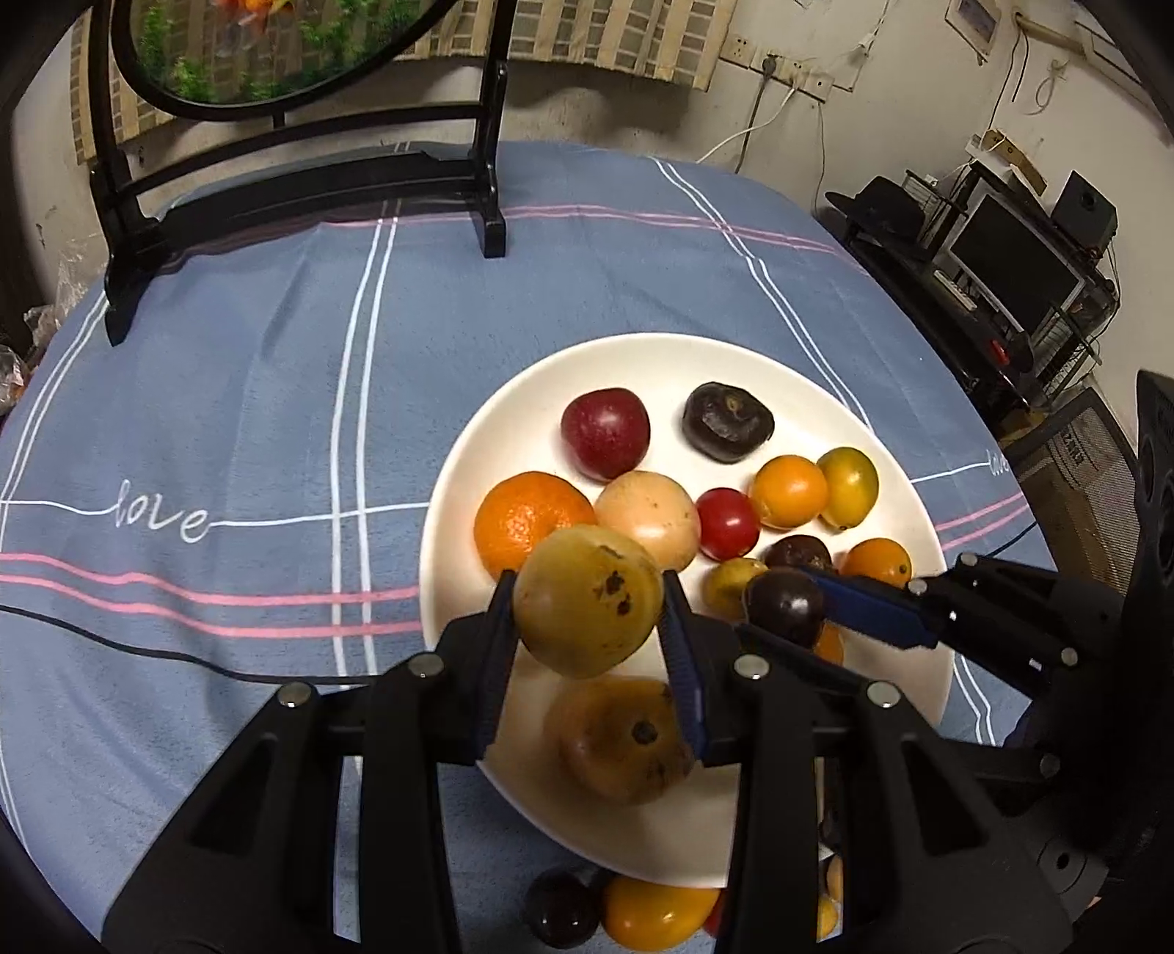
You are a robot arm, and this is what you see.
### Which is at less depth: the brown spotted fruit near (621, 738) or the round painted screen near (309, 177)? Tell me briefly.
The brown spotted fruit is in front.

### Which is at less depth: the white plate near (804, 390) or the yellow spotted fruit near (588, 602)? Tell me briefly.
The yellow spotted fruit is in front.

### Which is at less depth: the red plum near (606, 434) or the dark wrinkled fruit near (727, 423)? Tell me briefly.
The red plum is in front.

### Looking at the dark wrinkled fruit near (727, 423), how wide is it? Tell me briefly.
The dark wrinkled fruit near (727, 423): about 4.3 cm.

